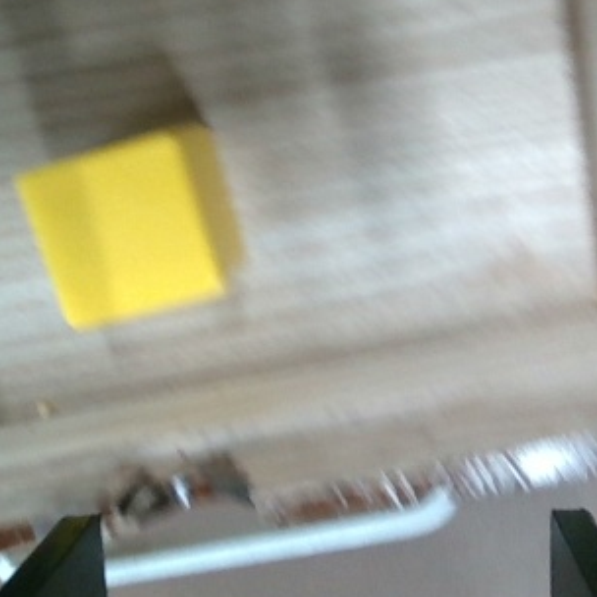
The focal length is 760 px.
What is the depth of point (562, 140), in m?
0.263
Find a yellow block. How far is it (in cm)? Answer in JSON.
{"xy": [134, 226], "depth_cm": 22.2}
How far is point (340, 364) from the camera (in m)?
0.275
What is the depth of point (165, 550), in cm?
25.9
